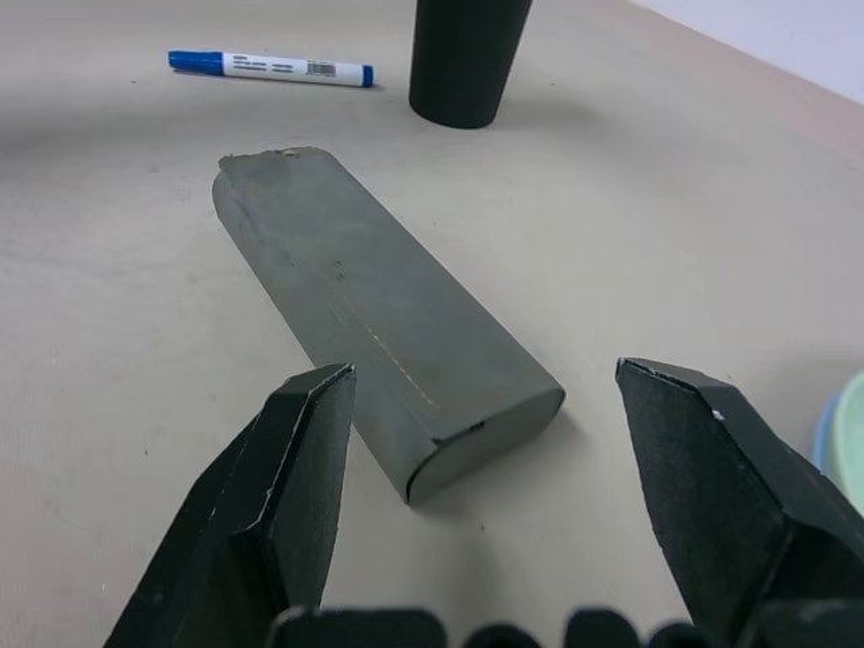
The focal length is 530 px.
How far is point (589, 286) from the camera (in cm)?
23.6
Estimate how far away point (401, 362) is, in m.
0.153
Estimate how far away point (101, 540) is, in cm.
12.9
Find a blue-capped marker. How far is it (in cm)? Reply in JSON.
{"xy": [220, 64], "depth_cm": 32.1}
